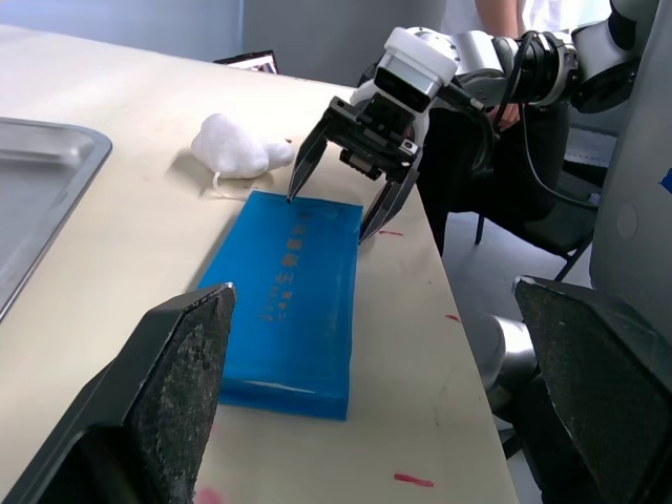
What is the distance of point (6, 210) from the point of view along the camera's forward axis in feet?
0.926

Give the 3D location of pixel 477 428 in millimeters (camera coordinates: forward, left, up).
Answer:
(195, -67, -84)

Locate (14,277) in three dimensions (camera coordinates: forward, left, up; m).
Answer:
(0.214, 0.171, -0.013)

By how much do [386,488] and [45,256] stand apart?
0.234 m

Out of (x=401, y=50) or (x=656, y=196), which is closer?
(x=656, y=196)

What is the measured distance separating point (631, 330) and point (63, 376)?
0.212m

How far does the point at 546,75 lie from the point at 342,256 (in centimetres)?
26.3

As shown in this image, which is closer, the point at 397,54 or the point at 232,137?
the point at 397,54

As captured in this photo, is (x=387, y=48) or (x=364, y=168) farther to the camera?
(x=364, y=168)

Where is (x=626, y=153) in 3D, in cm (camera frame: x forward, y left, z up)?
(22.5, -16.0, 5.5)

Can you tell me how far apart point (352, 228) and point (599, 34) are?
0.901 feet

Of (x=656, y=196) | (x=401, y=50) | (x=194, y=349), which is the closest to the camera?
(x=194, y=349)

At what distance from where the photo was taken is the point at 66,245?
0.853 feet

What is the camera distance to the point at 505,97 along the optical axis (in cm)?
37.4

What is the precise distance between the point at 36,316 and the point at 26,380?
0.041 m

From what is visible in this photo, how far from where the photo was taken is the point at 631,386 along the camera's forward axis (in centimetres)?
6.2

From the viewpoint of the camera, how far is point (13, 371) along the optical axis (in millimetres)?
183

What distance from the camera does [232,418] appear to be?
0.596 ft

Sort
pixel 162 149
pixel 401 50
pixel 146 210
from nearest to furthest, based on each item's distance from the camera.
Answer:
pixel 401 50, pixel 146 210, pixel 162 149

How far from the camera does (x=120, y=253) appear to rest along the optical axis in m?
0.261

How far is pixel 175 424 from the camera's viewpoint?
67 millimetres

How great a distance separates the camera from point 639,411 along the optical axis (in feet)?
0.201

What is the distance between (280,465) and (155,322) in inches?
4.83
